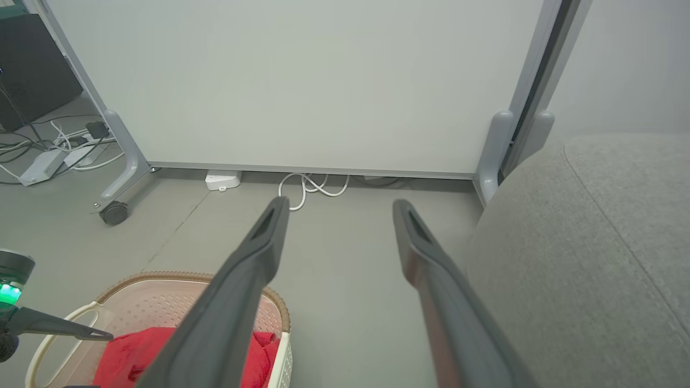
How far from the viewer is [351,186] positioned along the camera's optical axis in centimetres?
76.0

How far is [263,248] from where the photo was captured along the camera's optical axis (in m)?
0.080

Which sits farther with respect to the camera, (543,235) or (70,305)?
(70,305)

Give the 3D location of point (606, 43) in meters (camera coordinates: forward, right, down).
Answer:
(0.427, 0.459, -0.259)

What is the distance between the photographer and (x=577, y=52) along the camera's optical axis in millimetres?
445

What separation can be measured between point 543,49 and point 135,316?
2.710ft

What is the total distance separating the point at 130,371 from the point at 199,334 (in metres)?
0.411

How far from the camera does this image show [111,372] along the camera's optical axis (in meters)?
0.335

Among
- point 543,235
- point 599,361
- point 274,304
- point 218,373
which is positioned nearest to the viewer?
point 218,373

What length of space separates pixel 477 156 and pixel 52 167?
1.413 metres

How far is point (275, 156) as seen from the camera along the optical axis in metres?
0.701

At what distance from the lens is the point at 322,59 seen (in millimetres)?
520

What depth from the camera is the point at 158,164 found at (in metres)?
0.785

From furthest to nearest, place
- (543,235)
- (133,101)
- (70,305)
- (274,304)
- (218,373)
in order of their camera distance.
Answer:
1. (133,101)
2. (70,305)
3. (274,304)
4. (543,235)
5. (218,373)

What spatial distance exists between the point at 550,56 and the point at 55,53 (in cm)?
234.4

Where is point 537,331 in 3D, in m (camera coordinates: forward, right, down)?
(0.210, 0.161, 0.115)

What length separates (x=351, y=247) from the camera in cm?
60.0

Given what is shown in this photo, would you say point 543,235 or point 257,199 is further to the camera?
point 257,199

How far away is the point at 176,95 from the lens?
0.620m

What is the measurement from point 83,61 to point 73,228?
44.6 cm

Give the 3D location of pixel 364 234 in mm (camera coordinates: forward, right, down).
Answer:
(627, 52, 101)

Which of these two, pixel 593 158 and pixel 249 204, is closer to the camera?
pixel 593 158

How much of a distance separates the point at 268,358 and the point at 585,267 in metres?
0.400
